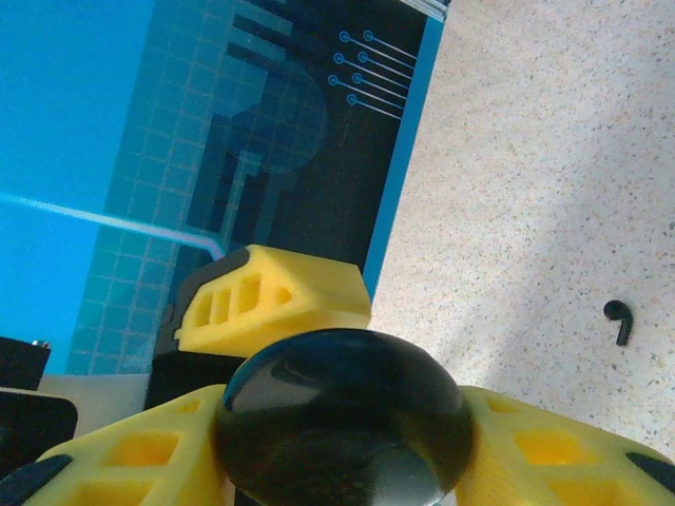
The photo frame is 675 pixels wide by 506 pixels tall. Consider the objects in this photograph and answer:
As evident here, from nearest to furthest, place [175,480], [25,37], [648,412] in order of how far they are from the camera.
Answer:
[175,480], [648,412], [25,37]

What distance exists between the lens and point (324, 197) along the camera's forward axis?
0.694 metres

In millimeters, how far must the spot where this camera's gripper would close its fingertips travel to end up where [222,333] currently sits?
41

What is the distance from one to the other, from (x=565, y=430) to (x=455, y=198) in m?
0.470

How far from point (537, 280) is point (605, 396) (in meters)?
0.112

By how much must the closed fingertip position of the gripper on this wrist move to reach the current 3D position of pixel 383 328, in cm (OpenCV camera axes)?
(6.3, 6.9, 50.7)

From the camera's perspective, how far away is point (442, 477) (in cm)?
7.3

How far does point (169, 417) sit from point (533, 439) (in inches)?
2.54

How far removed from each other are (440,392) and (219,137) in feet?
2.047

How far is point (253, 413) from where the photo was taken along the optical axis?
0.226 ft

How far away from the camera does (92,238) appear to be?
22.67 inches

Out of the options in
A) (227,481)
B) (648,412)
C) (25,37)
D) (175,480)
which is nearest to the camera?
(175,480)

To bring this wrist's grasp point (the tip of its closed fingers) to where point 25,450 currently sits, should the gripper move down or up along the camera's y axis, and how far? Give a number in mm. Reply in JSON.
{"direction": "down", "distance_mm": 23}

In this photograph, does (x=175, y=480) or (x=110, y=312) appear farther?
(x=110, y=312)

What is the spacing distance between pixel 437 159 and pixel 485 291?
0.225 meters

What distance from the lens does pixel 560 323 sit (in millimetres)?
340

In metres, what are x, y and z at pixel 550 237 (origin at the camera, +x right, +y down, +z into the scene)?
(0.190, -0.018, 0.370)

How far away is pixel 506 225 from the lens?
0.423 m

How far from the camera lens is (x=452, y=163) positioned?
535 mm

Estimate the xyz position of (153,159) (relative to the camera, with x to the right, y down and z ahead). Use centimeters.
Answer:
(-26.9, -14.2, 59.6)

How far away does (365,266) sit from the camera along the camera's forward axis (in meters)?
0.731

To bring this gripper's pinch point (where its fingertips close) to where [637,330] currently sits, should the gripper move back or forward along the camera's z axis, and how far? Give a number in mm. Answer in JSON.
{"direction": "forward", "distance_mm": 191}

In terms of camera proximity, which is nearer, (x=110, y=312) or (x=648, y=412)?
(x=648, y=412)

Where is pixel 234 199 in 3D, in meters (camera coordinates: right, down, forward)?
(-0.162, -0.089, 0.642)

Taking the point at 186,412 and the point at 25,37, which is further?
the point at 25,37

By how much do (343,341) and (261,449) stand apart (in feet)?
0.073

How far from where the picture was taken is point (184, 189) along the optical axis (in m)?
0.615
